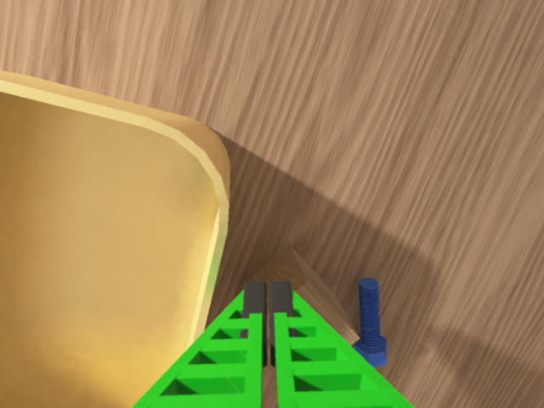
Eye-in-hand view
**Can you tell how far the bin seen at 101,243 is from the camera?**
0.164 m

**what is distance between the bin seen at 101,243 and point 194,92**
0.093 m

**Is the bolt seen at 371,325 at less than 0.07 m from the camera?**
no

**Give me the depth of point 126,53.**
0.144 m

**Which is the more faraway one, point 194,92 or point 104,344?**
point 104,344

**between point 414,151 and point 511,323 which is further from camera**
point 511,323

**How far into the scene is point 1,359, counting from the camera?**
0.174 m

